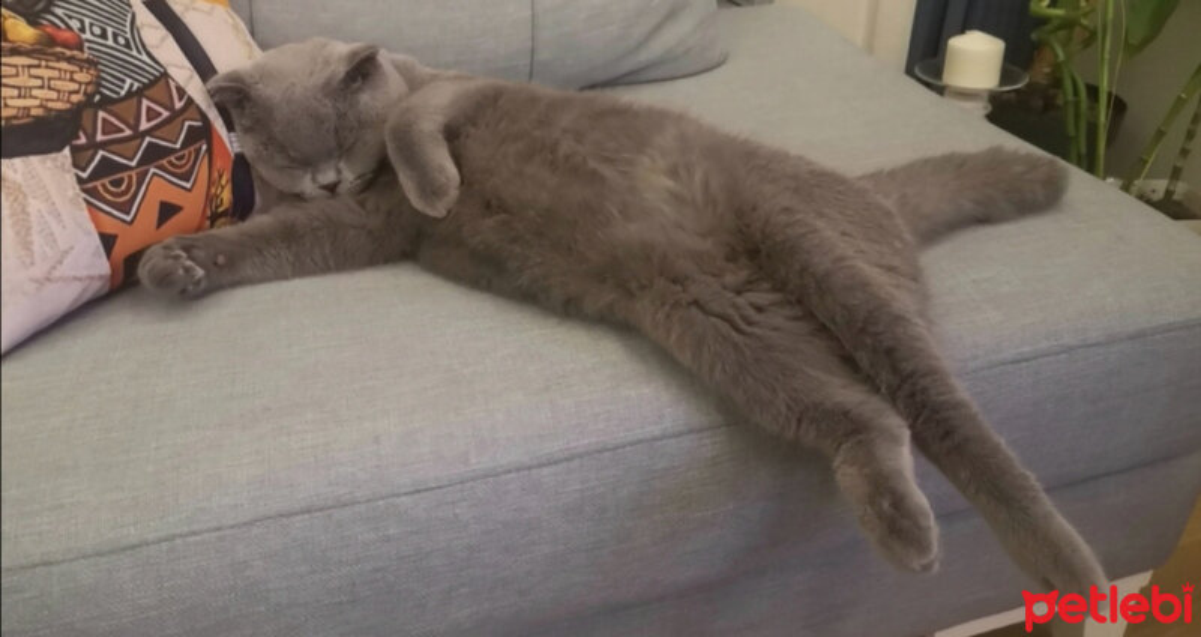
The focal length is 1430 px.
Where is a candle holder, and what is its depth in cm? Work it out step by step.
Location: (970, 95)
Edges: (915, 74), (1023, 86)
Apparent span = √((1023 − 915)² + (86 − 74)²) = 109 px
Real span ≈ 10.9 cm
Depth = focal length × real span ÷ apparent span = 1430 × 10.9 ÷ 109 = 143.0 cm
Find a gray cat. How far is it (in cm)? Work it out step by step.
Location: (649, 259)
Edges: (213, 93), (1099, 567)
Apparent span = √((1099 − 213)² + (567 − 93)²) = 1005 px
Real span ≈ 63.8 cm
Depth = focal length × real span ÷ apparent span = 1430 × 63.8 ÷ 1005 = 90.8 cm
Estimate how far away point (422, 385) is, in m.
0.837
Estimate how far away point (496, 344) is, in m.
0.870
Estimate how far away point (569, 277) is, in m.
0.895
